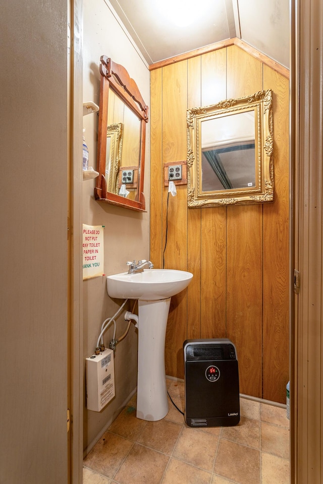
What does the pedestal sink at column 150, row 330 measure lengthwise in metres? Just the number.
0.80
At what distance from the camera does the pedestal sink at column 150, row 330 appear in metres? Just the number.
1.36
